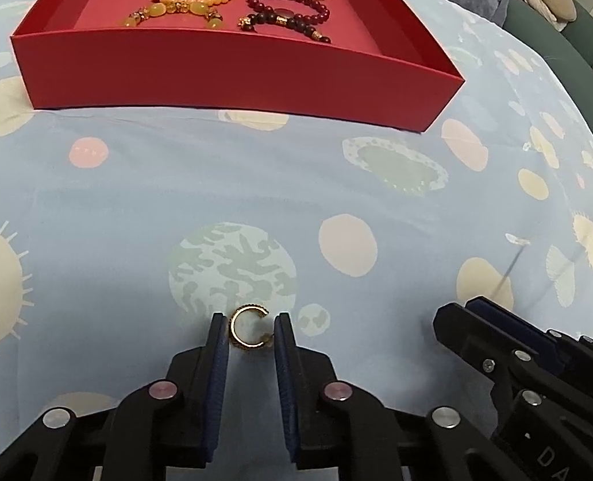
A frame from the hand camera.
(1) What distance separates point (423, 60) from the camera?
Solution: 20.7 centimeters
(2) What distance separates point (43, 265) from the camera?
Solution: 11.3 centimeters
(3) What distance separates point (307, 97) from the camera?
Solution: 17.6 centimeters
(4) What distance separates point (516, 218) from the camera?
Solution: 21.8 centimeters
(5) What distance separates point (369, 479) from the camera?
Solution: 5.4 centimeters
